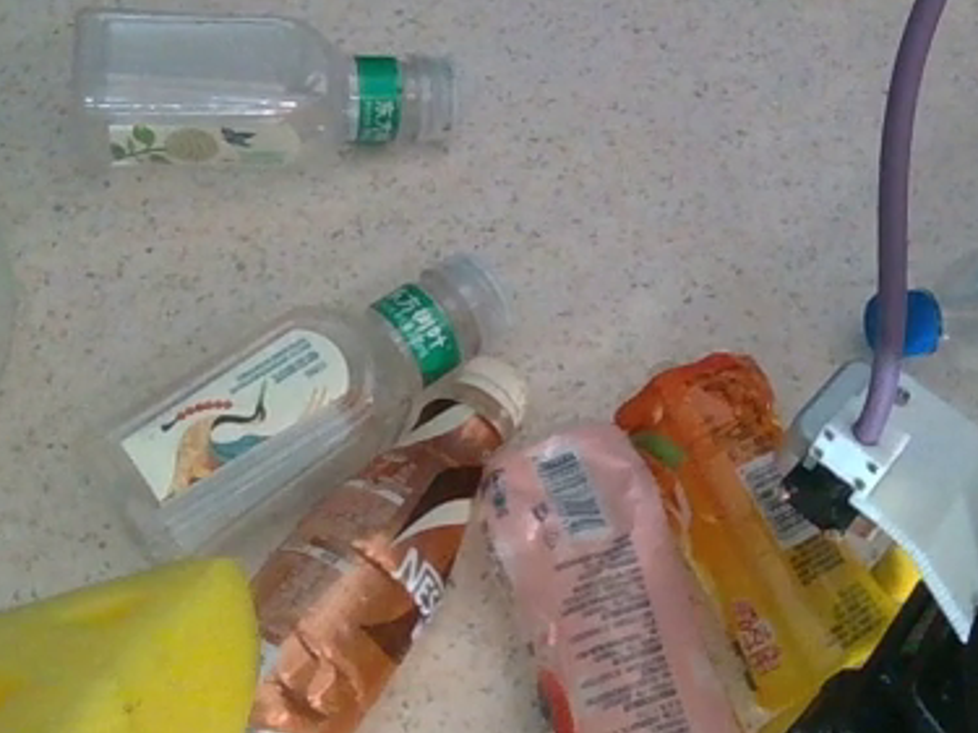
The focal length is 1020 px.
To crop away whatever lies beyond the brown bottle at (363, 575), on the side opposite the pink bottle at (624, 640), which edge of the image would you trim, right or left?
Left.
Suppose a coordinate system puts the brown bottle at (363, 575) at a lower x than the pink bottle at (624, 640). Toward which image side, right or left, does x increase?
Right.
